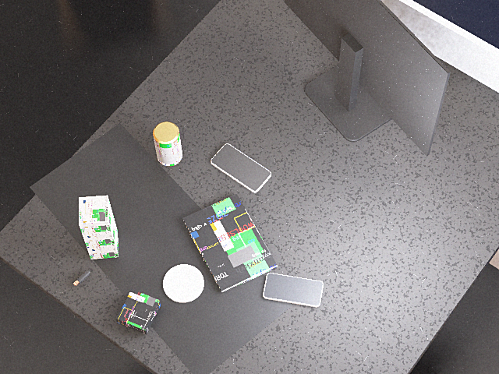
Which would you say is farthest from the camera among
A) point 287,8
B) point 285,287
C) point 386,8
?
point 287,8

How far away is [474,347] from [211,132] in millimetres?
1246

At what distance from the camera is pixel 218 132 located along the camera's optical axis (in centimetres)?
289.1

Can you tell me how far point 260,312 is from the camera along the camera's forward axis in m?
2.651

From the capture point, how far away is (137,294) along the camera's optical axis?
2645 mm

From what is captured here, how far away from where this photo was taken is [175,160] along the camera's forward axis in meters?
2.824

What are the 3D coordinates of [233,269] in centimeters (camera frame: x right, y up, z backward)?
(-3.9, -20.2, -268.9)

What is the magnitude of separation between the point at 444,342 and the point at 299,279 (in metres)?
1.053

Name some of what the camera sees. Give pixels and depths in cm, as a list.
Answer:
- coaster (183, 283): 268.5 cm
- monitor (374, 65): 267.9 cm

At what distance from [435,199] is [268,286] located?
1.602 feet

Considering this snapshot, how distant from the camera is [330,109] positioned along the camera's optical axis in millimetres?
2908

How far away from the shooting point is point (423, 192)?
9.182 feet

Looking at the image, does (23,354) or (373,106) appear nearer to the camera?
(373,106)

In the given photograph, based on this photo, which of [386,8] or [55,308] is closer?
[386,8]

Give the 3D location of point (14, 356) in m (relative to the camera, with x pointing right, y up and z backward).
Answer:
(-0.762, -0.550, -3.558)

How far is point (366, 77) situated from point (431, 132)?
0.816 feet

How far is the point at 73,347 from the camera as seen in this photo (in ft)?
11.712

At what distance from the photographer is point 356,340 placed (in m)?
2.613
